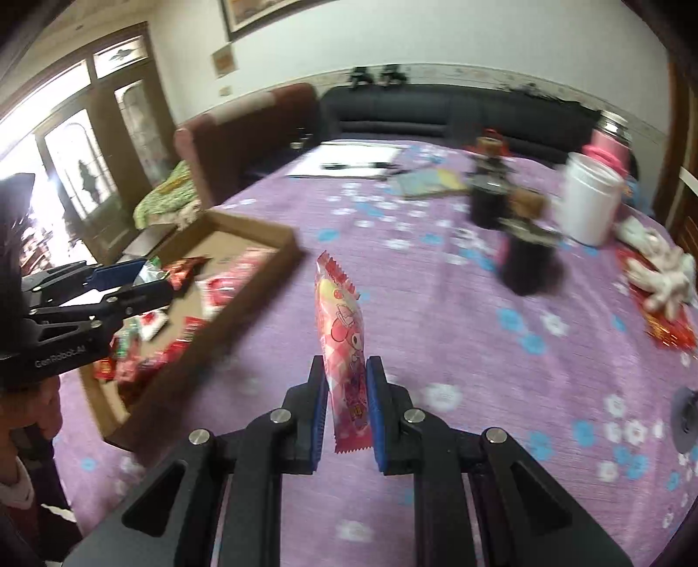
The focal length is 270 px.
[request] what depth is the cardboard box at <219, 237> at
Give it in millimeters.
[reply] 377 millimeters.
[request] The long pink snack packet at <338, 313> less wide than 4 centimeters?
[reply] Yes.
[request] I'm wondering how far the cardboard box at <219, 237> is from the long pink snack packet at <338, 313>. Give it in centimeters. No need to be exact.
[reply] 34 centimeters.
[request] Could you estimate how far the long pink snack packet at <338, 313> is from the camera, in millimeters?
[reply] 120 millimeters.
